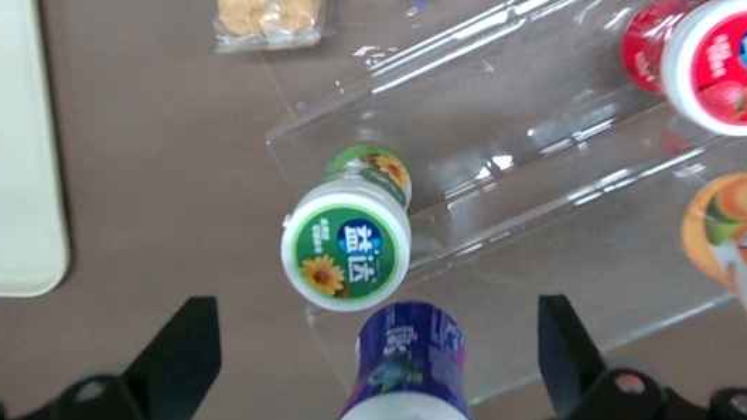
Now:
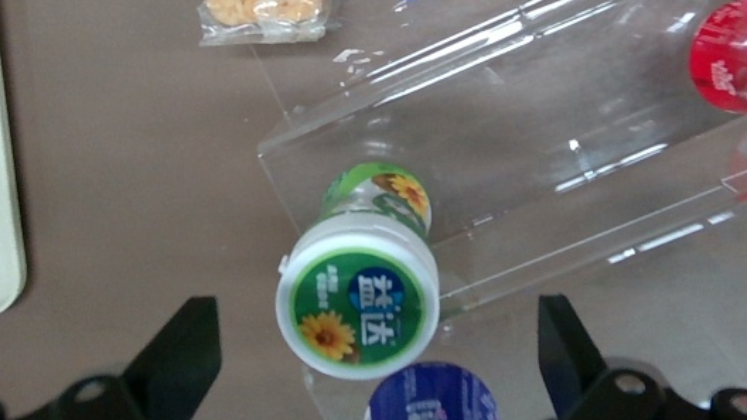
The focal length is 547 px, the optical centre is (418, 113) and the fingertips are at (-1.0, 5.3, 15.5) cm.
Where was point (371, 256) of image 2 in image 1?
[354, 210]
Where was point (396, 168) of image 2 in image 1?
[381, 150]
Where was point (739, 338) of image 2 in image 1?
[660, 276]
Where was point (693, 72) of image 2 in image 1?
[626, 62]
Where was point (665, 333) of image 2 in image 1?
[602, 273]
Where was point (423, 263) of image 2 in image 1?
[396, 217]
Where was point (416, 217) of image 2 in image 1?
[395, 186]
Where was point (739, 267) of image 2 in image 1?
[660, 217]
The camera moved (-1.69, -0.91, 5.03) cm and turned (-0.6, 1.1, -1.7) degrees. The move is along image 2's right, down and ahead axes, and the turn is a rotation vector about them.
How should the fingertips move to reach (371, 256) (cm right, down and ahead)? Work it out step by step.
Same point in image 1: (354, 210)
Lens distortion: small
With the camera's turn undone = (354, 210) rotated by (0.6, -1.1, 1.7) degrees = (341, 202)
Disparity in y = 202 − 256 = -54 px
Pixels from centre = 202 − 113 = 89 px
Depth = (focal length × move down − pixels from centre × move ahead) ÷ disparity = (547 × (-0.91) − 89 × 5.03) ÷ (-54) = (-497.77 − 447.67) ÷ (-54) = -945.44 ÷ (-54) = 17.5 cm
Right of the camera = (x − centre x) × depth ÷ focal length = (371 − 418) × 17.5 ÷ 547 = -1.5 cm
Down from the camera = (y − centre y) × depth ÷ focal length = (256 − 113) × 17.5 ÷ 547 = 4.6 cm
Offset = (right, down, depth) − fingertips = (-1.5, 4.6, 17.5) − (-1.0, 5.3, 15.5) = (-0.5, -0.7, 2.0) cm
Between the fingers? no
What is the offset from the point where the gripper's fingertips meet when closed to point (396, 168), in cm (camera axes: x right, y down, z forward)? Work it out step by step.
Same point in image 1: (381, 150)
Lens distortion: small
With the camera's turn undone = (381, 150) rotated by (0.6, -1.1, 1.7) degrees = (369, 143)
Disparity in x = 369 − 396 = -27 px
Pixels from centre = 369 − 418 = -49 px
Depth = (focal length × move right − pixels from centre × move ahead) ÷ disparity = (547 × (-1.69) − (-49) × 5.03) ÷ (-27) = (-924.43 − (-246.47)) ÷ (-27) = -677.96 ÷ (-27) = 25.1 cm
Right of the camera = (x − centre x) × depth ÷ focal length = (396 − 418) × 25.1 ÷ 547 = -1.0 cm
Down from the camera = (y − centre y) × depth ÷ focal length = (168 − 113) × 25.1 ÷ 547 = 2.5 cm
Offset = (right, down, depth) − fingertips = (-1.0, 2.5, 25.1) − (-1.0, 5.3, 15.5) = (0.0, -2.8, 9.6) cm
Between the fingers? no
